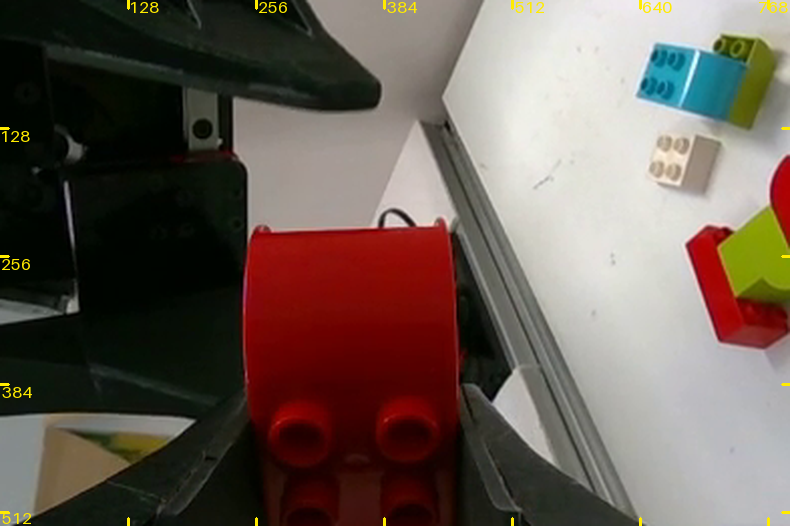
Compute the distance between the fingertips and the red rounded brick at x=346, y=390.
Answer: 1.3 inches
